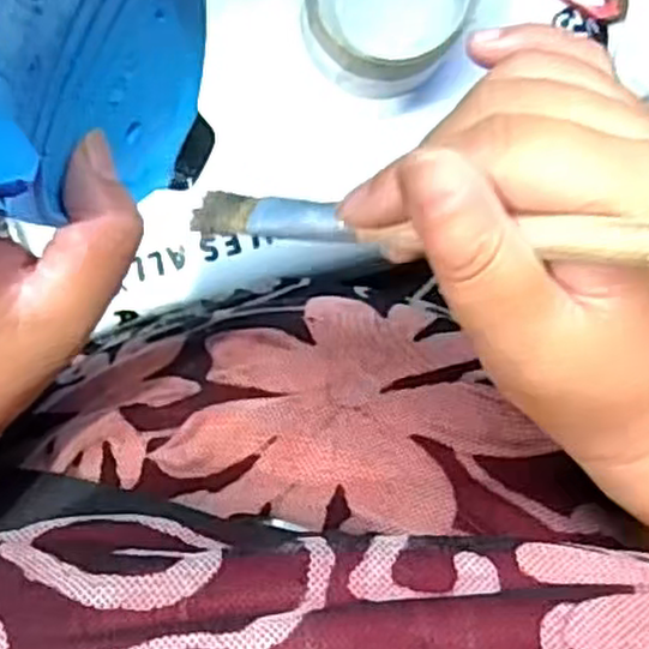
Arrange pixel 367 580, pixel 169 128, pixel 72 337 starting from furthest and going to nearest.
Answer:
pixel 169 128, pixel 72 337, pixel 367 580

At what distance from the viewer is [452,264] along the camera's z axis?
8.29 inches

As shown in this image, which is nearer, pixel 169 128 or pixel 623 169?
pixel 623 169

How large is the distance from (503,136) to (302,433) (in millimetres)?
120

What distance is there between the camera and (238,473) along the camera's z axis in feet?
0.923

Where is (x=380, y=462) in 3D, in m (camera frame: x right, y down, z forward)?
(0.018, 0.046, 0.284)

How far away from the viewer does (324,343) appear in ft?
1.073

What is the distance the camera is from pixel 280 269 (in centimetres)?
46.2

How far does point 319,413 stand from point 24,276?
0.110 m

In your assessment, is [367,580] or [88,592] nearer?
[88,592]

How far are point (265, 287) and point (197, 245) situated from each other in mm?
45

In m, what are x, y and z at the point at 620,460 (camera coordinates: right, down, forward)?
(0.084, 0.039, 0.251)

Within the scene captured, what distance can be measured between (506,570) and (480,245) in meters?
0.083

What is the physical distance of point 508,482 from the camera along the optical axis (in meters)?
0.288

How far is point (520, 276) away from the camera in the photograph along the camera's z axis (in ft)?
0.702

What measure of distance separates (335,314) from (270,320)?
2.6 centimetres

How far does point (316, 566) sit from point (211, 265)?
283 millimetres

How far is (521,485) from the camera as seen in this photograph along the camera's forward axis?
289mm

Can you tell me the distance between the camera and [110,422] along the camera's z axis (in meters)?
0.300

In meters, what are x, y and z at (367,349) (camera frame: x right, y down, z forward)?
(0.015, 0.010, 0.323)

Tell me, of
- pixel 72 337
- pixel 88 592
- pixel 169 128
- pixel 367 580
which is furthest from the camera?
pixel 169 128

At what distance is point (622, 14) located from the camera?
0.480m
